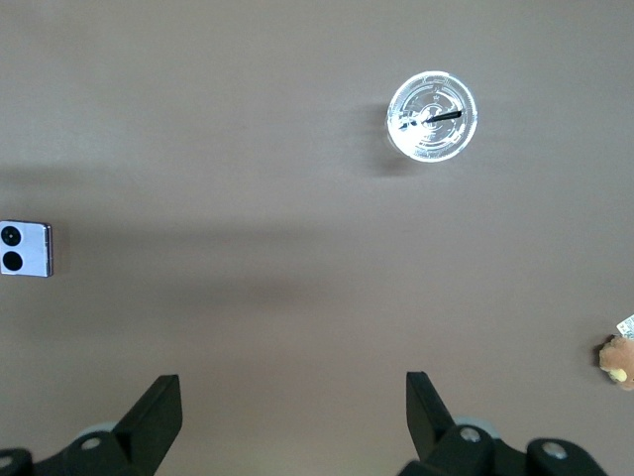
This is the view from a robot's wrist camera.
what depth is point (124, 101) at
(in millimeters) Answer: 566 mm
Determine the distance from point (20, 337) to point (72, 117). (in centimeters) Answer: 37.3 cm
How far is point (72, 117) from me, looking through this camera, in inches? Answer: 22.5 in
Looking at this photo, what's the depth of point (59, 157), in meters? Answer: 0.582 m
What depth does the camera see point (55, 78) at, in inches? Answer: 22.2 in
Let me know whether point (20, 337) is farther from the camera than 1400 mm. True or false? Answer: false
